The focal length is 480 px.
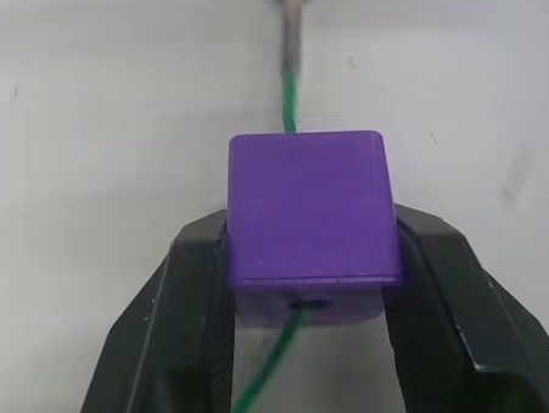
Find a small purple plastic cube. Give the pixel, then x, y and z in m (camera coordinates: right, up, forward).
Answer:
(309, 210), at (0.006, -0.001, 0.081)

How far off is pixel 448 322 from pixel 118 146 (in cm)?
8.8

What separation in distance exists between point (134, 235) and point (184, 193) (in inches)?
0.59

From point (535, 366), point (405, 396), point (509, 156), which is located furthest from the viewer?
point (509, 156)

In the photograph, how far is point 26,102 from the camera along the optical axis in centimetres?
12.5

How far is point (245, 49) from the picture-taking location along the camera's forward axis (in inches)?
5.03

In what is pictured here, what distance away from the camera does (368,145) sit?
87 millimetres

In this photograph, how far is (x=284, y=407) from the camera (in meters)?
0.09

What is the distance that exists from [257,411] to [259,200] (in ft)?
0.13

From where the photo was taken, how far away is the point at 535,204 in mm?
110

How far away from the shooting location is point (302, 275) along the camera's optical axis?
7.6 cm

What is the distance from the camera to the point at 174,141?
118mm

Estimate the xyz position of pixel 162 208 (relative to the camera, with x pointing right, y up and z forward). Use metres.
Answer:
(-0.026, 0.000, 0.111)

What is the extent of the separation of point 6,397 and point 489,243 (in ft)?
0.35

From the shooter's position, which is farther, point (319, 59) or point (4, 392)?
point (319, 59)

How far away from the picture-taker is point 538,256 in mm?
106

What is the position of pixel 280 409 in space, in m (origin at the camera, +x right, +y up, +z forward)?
(0.001, -0.038, 0.092)

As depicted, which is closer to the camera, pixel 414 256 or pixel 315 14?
pixel 414 256
